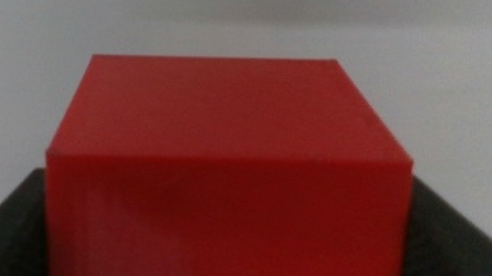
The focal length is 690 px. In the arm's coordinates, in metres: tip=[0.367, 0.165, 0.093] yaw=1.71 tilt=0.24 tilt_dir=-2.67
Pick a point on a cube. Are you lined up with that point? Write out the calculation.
Cube: pixel (226, 183)
Where the gripper would land: (216, 228)
Offset right in the image: about 0.002 m
Offset up in the image: about 0.012 m
Image right, in the arm's axes = (cos(yaw), sin(yaw)) = (cos(1.71), sin(1.71)) = (-0.139, 0.990)
Image up, in the arm's axes = (-sin(yaw), cos(yaw)) = (-0.990, -0.139)
Move = offset right * image right + offset up * image up = 0.002 * (-0.139, 0.990) + 0.012 * (-0.990, -0.139) = (-0.012, 0.000) m
New position = tip + move = (0.367, 0.165) + (-0.012, 0.000) = (0.355, 0.165) m
Length of the move = sqrt((-0.012)^2 + 0.000^2) = 0.012 m
Lined up (within 0.02 m)? 0.012 < 0.02, so yes
